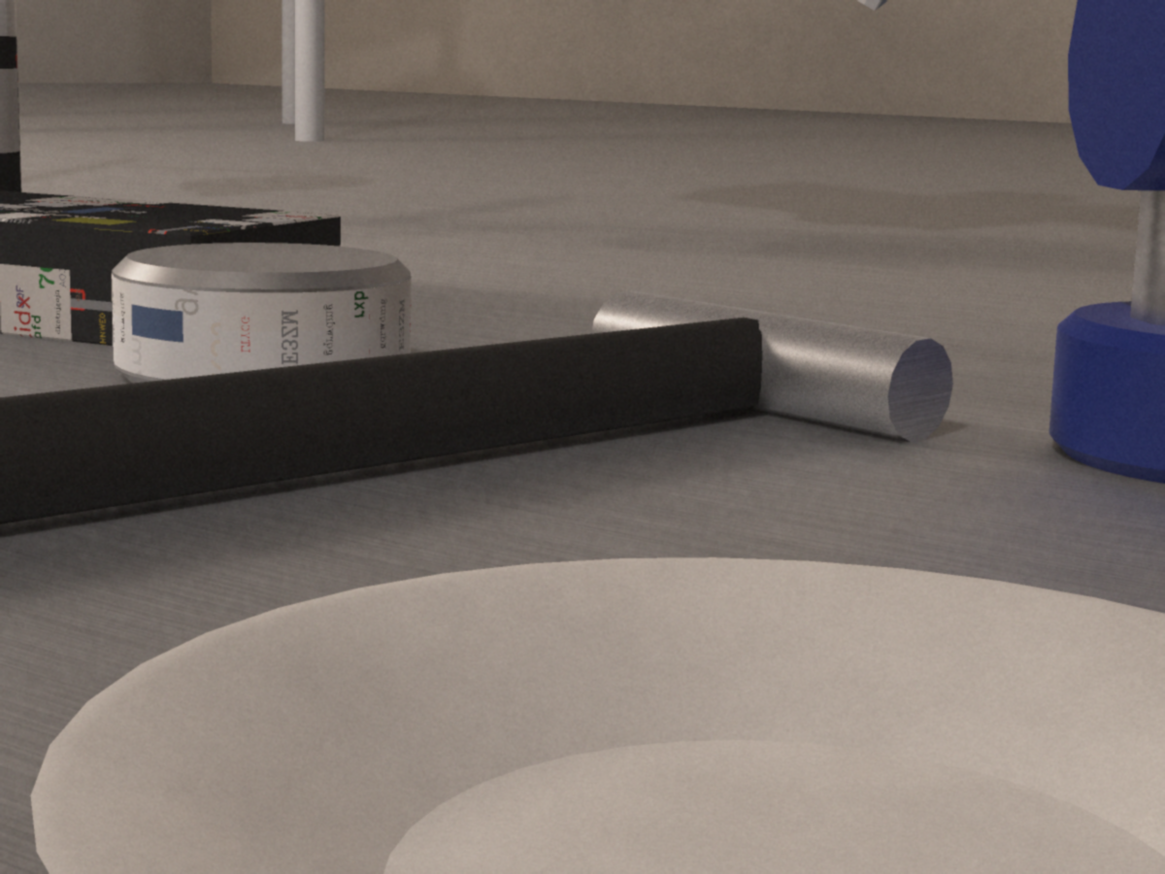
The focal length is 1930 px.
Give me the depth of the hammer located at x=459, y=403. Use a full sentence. The hammer located at x=459, y=403 has a depth from the camera of 17.5 inches.
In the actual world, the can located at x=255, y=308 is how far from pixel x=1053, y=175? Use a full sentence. A straight line from the can located at x=255, y=308 to pixel x=1053, y=175 would be 48.8 inches long.
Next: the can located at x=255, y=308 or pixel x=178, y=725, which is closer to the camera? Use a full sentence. Between the can located at x=255, y=308 and pixel x=178, y=725, the one that comes first in depth is pixel x=178, y=725.
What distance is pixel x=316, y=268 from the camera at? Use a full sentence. In this image, the depth of pixel x=316, y=268 is roughly 20.9 inches.
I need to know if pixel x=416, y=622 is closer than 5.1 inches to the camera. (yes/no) No
